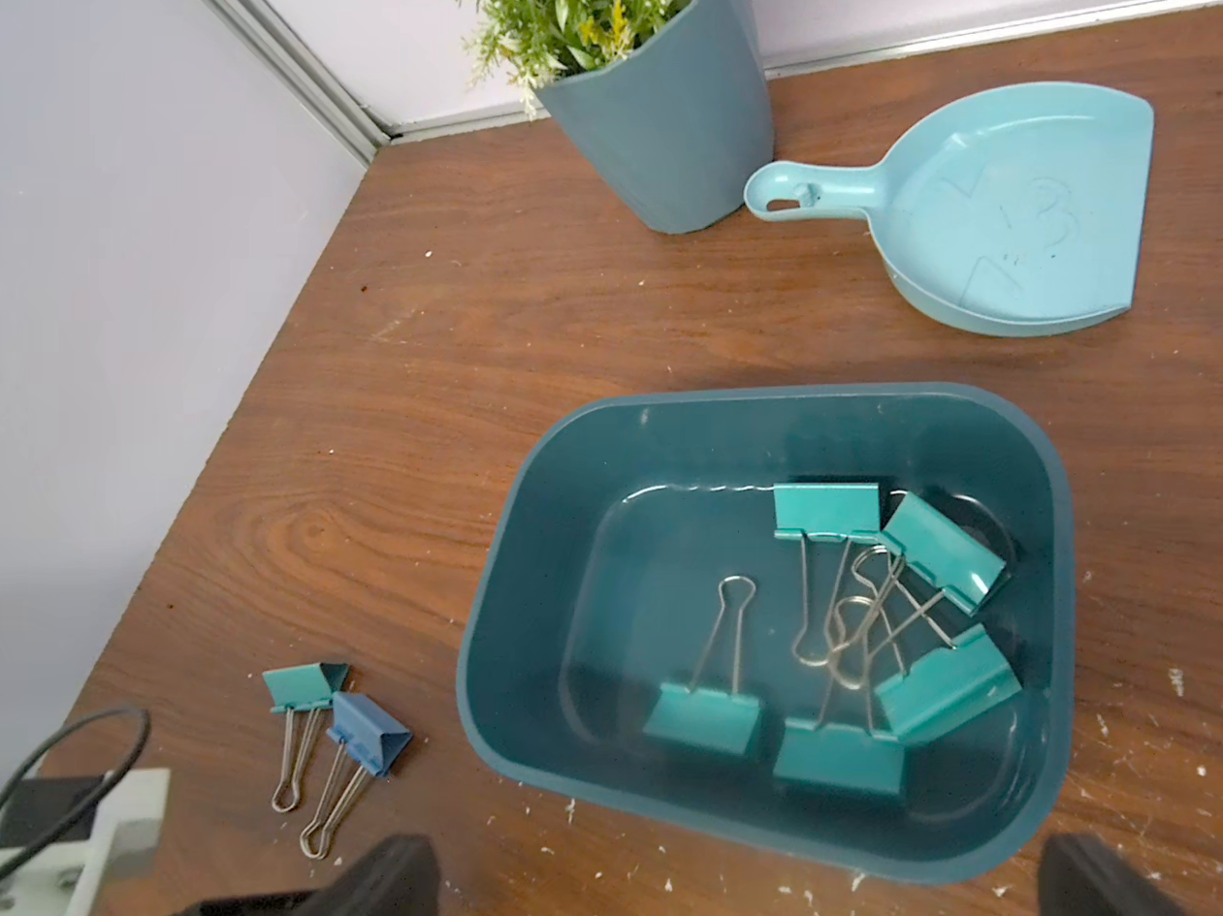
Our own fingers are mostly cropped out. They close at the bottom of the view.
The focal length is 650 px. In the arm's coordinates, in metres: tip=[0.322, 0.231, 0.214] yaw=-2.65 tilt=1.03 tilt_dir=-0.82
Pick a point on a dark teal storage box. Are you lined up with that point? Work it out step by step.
Dark teal storage box: pixel (637, 509)
Where the gripper would land if lowered straight down: (898, 888)
Error right in the image ≈ -0.116 m
Error up in the image ≈ 0.172 m
Image right, in the arm's axes = (cos(yaw), sin(yaw)) = (cos(-2.65), sin(-2.65)) = (-0.882, -0.472)
Image up, in the arm's axes = (-sin(yaw), cos(yaw)) = (0.472, -0.882)
Move = error right × image right + error up × image up = -0.116 × (-0.882, -0.472) + 0.172 × (0.472, -0.882) = (0.183, -0.097) m
Target = tip + move = (0.322, 0.231) + (0.183, -0.097) = (0.505, 0.134) m
Length of the move = √(0.183² + (-0.097)²) = 0.207 m
Lined up (within 0.02 m)? 0.207 ≥ 0.02, so no
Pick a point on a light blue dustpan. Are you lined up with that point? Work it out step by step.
Light blue dustpan: pixel (1000, 205)
Where the gripper would land if lowered straight down: (898, 888)
Error right in the image ≈ 0.097 m
Error up in the image ≈ 0.297 m
Image right, in the arm's axes = (cos(yaw), sin(yaw)) = (cos(-2.65), sin(-2.65)) = (-0.882, -0.472)
Image up, in the arm's axes = (-sin(yaw), cos(yaw)) = (0.472, -0.882)
Move = error right × image right + error up × image up = 0.097 × (-0.882, -0.472) + 0.297 × (0.472, -0.882) = (0.055, -0.308) m
Target = tip + move = (0.322, 0.231) + (0.055, -0.308) = (0.377, -0.077) m
Length of the move = √(0.055² + (-0.308)²) = 0.313 m
Lined up (within 0.02 m)? 0.313 ≥ 0.02, so no
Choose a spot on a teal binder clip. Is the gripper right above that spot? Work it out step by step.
Teal binder clip: pixel (948, 557)
Where the gripper would land if lowered straight down: (898, 888)
Error right in the image ≈ 0.039 m
Error up in the image ≈ 0.114 m
Image right, in the arm's axes = (cos(yaw), sin(yaw)) = (cos(-2.65), sin(-2.65)) = (-0.882, -0.472)
Image up, in the arm's axes = (-sin(yaw), cos(yaw)) = (0.472, -0.882)
Move = error right × image right + error up × image up = 0.039 × (-0.882, -0.472) + 0.114 × (0.472, -0.882) = (0.019, -0.119) m
Target = tip + move = (0.322, 0.231) + (0.019, -0.119) = (0.341, 0.112) m
Length of the move = √(0.019² + (-0.119)²) = 0.121 m
Lined up (within 0.02 m)? 0.121 ≥ 0.02, so no
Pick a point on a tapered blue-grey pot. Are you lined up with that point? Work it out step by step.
Tapered blue-grey pot: pixel (663, 117)
Where the gripper would land if lowered straight down: (898, 888)
Error right in the image ≈ -0.063 m
Error up in the image ≈ 0.341 m
Image right, in the arm's axes = (cos(yaw), sin(yaw)) = (cos(-2.65), sin(-2.65)) = (-0.882, -0.472)
Image up, in the arm's axes = (-sin(yaw), cos(yaw)) = (0.472, -0.882)
Move = error right × image right + error up × image up = -0.063 × (-0.882, -0.472) + 0.341 × (0.472, -0.882) = (0.217, -0.271) m
Target = tip + move = (0.322, 0.231) + (0.217, -0.271) = (0.539, -0.040) m
Length of the move = √(0.217² + (-0.271)²) = 0.347 m
Lined up (within 0.02 m)? 0.347 ≥ 0.02, so no
